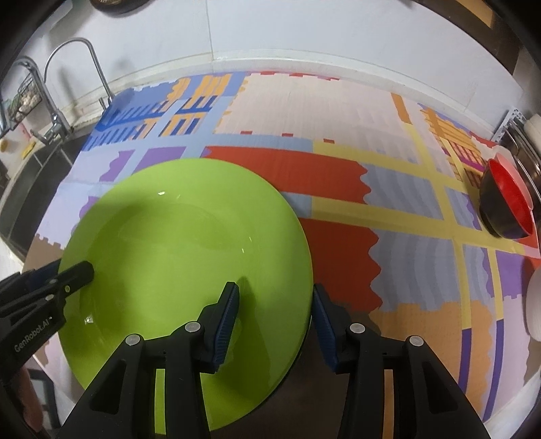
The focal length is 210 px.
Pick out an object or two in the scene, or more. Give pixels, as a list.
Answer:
- red bowl [507, 206]

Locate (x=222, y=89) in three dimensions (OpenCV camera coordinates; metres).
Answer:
(-0.090, -0.254, 0.298)

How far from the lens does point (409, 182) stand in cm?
20.2

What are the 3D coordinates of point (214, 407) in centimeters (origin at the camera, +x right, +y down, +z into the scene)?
(-3.1, 9.2, 7.8)

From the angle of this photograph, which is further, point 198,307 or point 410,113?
point 410,113

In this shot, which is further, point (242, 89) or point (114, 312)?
point (242, 89)

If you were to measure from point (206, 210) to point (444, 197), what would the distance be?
27.4 cm

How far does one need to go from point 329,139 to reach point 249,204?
14.7cm

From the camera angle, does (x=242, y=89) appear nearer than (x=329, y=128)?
No

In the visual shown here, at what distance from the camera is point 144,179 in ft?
0.553

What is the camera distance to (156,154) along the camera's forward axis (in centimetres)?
22.2

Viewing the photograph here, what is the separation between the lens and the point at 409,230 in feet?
0.565

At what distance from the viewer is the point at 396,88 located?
291 millimetres

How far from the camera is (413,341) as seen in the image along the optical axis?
0.061 m

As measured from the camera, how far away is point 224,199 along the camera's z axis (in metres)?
0.159

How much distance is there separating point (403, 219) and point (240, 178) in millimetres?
159

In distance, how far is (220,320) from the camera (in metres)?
0.082

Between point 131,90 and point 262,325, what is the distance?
1.769 ft
